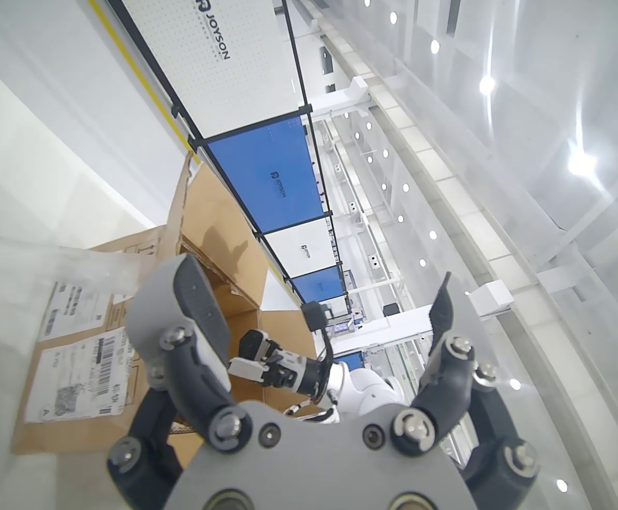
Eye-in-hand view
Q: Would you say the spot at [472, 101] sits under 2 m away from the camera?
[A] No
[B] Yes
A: [A]
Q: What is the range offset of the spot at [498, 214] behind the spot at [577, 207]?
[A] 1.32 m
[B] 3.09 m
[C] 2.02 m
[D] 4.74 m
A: [A]
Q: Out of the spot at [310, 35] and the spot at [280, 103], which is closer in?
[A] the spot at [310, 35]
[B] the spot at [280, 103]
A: [B]
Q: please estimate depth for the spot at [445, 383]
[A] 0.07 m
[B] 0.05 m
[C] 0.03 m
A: [A]
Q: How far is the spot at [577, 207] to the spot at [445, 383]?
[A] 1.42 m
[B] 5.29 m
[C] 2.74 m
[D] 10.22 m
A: [B]
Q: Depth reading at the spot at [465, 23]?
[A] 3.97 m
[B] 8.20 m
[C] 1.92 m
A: [A]
